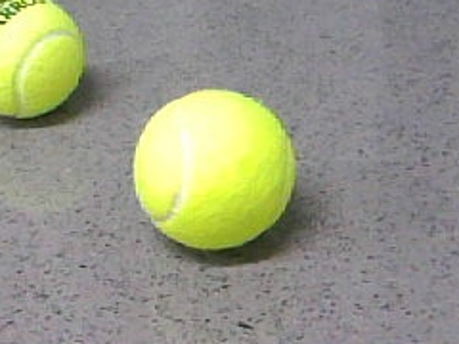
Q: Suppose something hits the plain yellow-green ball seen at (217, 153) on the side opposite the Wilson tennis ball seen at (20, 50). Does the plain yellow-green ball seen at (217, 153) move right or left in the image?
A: left
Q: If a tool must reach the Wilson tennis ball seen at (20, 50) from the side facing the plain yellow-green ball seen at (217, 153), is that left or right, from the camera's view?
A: right
